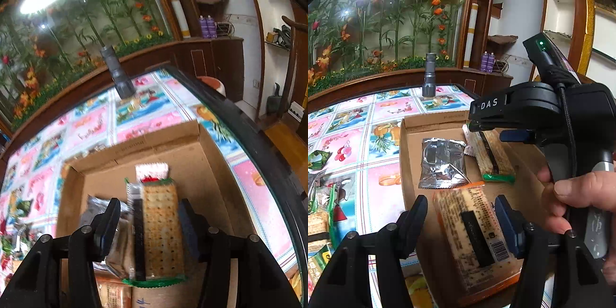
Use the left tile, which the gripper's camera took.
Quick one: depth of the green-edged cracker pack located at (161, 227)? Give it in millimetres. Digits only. 109
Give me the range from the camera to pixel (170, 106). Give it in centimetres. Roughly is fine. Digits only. 28
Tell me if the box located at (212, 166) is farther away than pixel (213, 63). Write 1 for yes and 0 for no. 0
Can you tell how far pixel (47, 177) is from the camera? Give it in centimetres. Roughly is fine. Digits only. 26
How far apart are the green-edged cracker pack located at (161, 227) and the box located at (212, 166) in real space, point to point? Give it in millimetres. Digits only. 99
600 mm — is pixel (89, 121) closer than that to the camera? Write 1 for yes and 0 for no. 1
